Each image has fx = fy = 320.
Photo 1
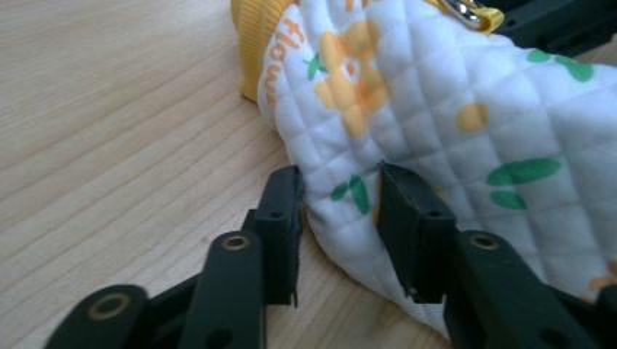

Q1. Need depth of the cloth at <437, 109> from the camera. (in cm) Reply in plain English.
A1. It's about 9.1 cm away.

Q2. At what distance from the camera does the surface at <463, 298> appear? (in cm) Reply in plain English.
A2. 6.6 cm.

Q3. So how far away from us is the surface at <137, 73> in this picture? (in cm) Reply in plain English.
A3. Roughly 14.0 cm.

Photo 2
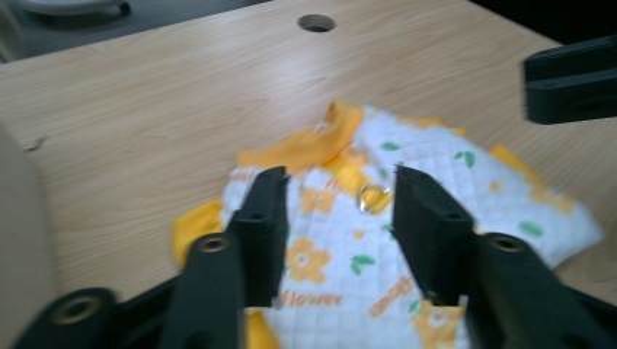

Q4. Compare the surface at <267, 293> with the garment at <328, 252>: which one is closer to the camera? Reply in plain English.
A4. That would be the surface at <267, 293>.

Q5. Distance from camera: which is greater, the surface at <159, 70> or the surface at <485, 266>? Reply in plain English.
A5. Probably the surface at <159, 70>.

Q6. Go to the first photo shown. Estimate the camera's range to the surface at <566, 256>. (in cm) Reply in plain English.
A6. The surface at <566, 256> sits about 7.3 cm away.

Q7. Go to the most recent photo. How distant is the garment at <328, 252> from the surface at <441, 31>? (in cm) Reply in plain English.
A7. approx 36.5 cm

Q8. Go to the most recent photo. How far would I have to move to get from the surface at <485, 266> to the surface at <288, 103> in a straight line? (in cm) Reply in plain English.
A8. Best guess: 26.5 cm.

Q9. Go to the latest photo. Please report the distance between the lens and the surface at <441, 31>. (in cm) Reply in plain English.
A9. It's 41.6 cm away.

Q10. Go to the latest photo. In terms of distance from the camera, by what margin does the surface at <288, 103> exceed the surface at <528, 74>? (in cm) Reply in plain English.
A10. My estimate is 11.9 cm.

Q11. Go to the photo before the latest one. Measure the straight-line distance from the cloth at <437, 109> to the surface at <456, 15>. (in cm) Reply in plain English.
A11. Best guess: 2.5 cm.

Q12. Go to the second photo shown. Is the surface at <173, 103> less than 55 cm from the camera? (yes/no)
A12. yes

